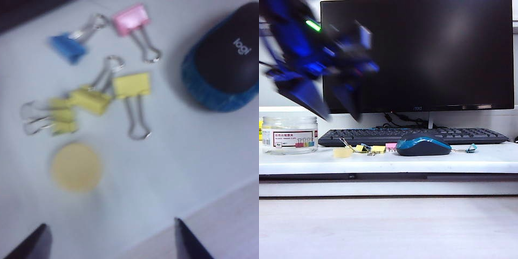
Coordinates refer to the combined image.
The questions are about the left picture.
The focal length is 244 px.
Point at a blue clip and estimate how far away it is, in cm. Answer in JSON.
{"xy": [67, 47], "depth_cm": 19.5}
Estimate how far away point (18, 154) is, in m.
0.181
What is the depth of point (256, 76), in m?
0.155
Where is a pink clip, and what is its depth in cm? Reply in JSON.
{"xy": [131, 18], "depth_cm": 20.0}
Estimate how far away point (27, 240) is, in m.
0.084
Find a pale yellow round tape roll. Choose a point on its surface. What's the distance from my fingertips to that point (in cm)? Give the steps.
Where the fingertips would meet: at (111, 228), depth: about 9.5 cm
Pale yellow round tape roll: at (76, 167), depth: about 16.5 cm
Ahead = object depth - fingertip depth = 16.5 - 9.5 = 7.0 cm
Right of the fingertips: about -3.1 cm
Down from the fingertips: about -1.2 cm
Straight-line distance = sqrt(ahead^2 + right^2 + down^2) = sqrt(7.0^2 + (-3.1)^2 + (-1.2)^2) = 7.7 cm
